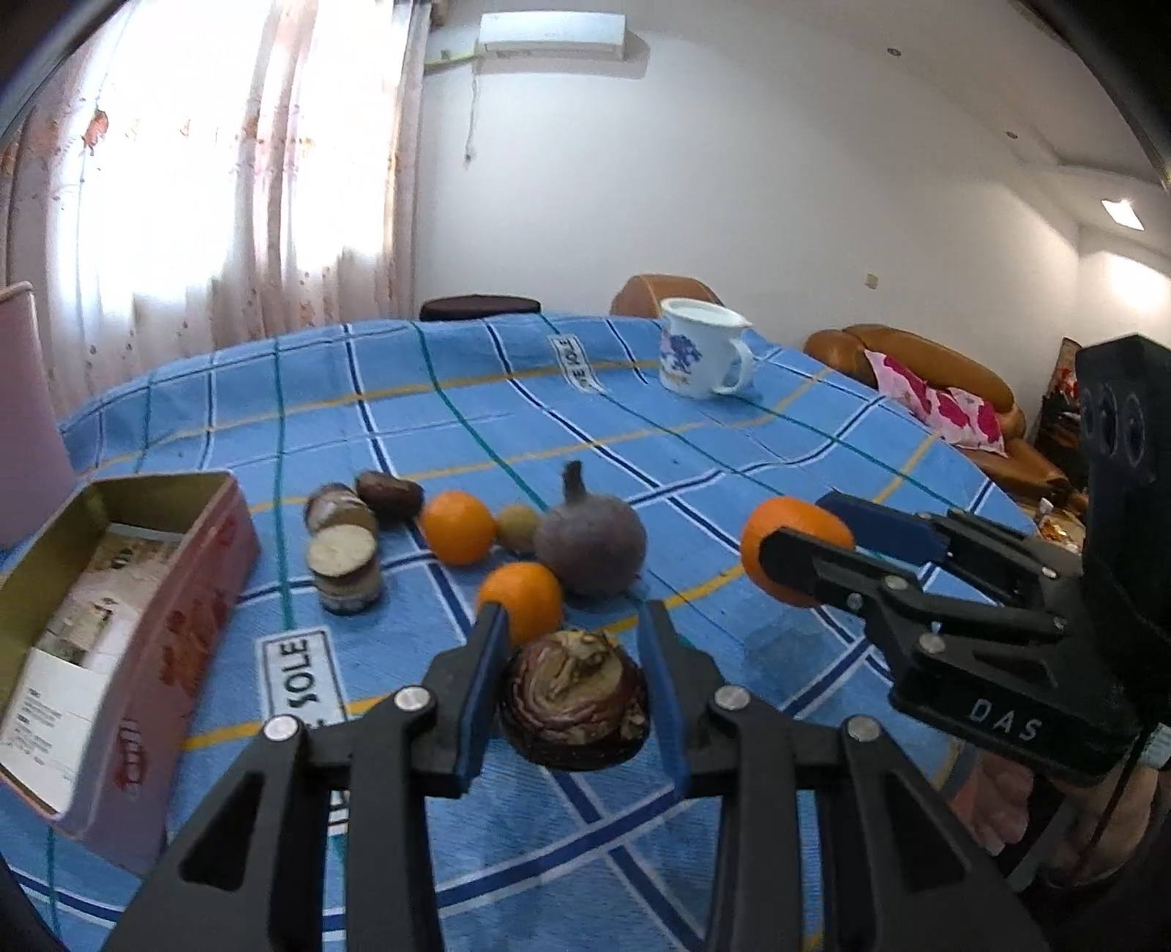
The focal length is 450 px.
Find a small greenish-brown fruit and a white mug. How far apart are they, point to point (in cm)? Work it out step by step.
Small greenish-brown fruit: at (518, 528), depth ≈ 22.2 cm
White mug: at (700, 359), depth ≈ 45.3 cm
Gap in the image plane ≈ 23.3 cm
Depth gap = 45.3 - 22.2 = 23.1 cm
Straight-line distance = √(gap in the image plane² + depth gap²) = √(23.3² + 23.1²) = 32.8 cm
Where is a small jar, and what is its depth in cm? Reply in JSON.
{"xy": [348, 564], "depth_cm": 17.2}
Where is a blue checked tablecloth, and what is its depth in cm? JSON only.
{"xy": [659, 455], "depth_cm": 33.4}
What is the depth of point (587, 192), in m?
2.060
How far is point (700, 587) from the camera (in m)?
0.217
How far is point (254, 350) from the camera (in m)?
0.356
